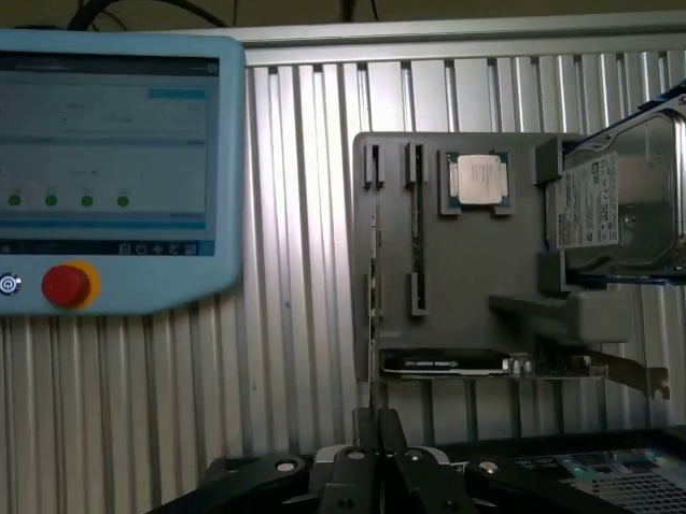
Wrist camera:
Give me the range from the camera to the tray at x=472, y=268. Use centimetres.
about 37.3 cm

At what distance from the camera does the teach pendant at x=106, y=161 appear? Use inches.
about 13.4 in

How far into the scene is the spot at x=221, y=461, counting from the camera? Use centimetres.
about 35.7 cm

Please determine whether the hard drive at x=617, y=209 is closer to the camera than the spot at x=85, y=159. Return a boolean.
true

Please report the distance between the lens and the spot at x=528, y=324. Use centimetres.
about 37.2 cm

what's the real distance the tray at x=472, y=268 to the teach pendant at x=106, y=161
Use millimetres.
about 319 mm

